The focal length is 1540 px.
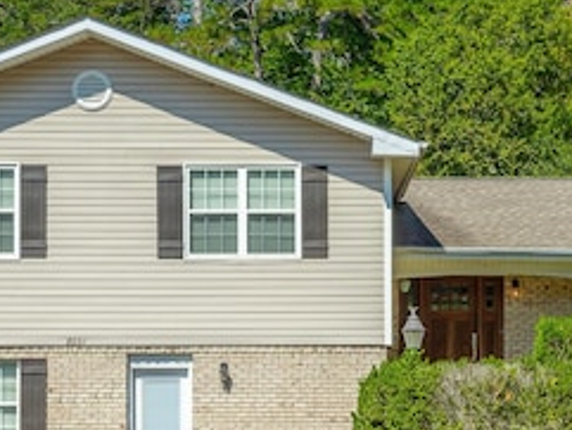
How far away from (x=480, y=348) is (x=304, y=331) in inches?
376

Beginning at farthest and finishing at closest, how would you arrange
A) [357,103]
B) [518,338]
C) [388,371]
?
[357,103]
[518,338]
[388,371]

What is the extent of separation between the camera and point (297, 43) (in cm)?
5177

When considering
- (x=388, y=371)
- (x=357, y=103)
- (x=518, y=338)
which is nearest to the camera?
(x=388, y=371)

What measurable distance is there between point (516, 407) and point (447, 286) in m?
12.0

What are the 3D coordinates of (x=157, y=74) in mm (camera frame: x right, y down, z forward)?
(-1872, -2038, 22659)

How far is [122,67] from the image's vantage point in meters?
22.6

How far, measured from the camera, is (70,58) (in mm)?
22583

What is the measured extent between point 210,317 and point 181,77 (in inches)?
139

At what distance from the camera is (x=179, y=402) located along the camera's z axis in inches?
877

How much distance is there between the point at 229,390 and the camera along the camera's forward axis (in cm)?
2221

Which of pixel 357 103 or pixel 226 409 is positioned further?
pixel 357 103

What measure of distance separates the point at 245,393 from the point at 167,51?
5039mm

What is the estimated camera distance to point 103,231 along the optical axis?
73.5ft

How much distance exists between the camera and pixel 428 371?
19511 mm

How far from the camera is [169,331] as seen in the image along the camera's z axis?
22.3 metres

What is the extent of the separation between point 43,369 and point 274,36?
94.5 feet

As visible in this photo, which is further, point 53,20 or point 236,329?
point 53,20

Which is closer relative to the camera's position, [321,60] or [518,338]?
[518,338]

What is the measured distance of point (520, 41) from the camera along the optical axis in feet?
149

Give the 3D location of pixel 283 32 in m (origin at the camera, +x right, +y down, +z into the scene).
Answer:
(-0.08, -5.81, 49.58)

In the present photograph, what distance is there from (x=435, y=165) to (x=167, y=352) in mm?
20891

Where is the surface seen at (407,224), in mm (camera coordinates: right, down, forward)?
(2359, 189, 30140)
